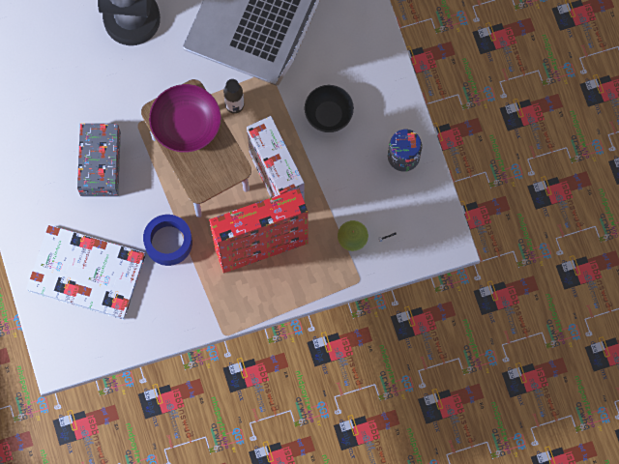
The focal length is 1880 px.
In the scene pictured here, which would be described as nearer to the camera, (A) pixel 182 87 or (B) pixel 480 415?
(A) pixel 182 87

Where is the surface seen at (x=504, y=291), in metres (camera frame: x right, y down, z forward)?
(0.536, 0.164, 5.187)

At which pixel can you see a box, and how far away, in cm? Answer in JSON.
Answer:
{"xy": [273, 159], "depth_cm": 412.4}

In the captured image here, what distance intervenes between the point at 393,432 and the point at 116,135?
1.291 m

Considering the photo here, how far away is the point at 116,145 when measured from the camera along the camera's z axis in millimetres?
4277

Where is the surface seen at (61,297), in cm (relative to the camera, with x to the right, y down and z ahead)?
(-55.7, 14.7, 423.2)

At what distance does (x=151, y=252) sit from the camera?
4231 millimetres

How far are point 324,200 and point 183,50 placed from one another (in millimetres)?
491

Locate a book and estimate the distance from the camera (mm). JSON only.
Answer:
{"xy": [86, 272], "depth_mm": 4246}

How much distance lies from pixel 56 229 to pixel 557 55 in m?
1.754

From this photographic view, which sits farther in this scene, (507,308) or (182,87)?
(507,308)

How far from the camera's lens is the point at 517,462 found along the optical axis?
506.6cm

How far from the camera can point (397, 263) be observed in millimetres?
4276

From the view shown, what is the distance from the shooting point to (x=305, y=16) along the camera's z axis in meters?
4.371

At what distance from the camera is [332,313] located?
16.966 feet

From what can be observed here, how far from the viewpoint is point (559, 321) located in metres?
5.166

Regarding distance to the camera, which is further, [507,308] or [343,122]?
[507,308]

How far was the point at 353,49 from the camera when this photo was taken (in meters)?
4.408

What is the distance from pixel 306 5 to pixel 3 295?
4.371 ft
